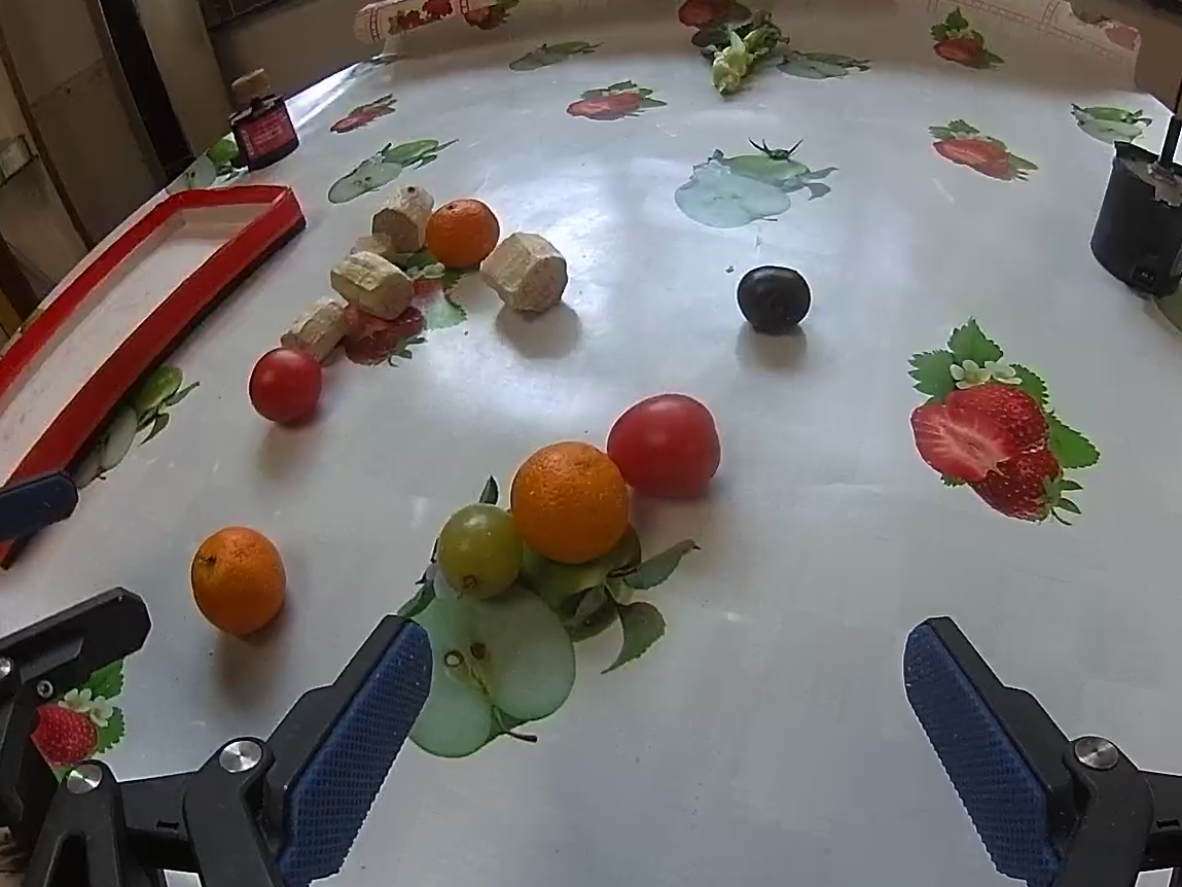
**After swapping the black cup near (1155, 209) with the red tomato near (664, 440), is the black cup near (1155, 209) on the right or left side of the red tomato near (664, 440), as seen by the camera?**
Left

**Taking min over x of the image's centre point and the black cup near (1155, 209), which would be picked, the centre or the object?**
The centre

